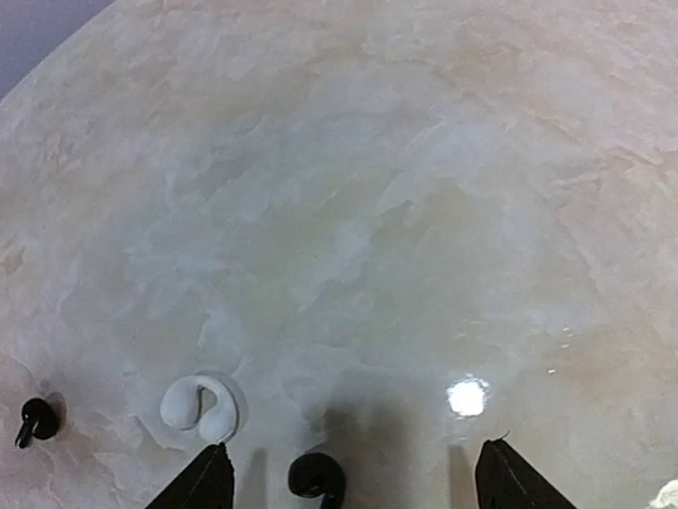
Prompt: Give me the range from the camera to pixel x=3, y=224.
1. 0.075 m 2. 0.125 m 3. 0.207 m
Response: 3

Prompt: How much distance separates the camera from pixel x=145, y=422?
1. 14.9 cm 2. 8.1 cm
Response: 1

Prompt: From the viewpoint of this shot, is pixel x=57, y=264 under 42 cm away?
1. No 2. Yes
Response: 2

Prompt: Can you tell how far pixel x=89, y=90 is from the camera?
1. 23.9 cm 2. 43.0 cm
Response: 1

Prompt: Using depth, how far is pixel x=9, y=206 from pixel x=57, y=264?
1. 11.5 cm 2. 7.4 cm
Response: 2

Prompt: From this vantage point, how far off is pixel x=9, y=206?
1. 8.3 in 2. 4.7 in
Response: 1

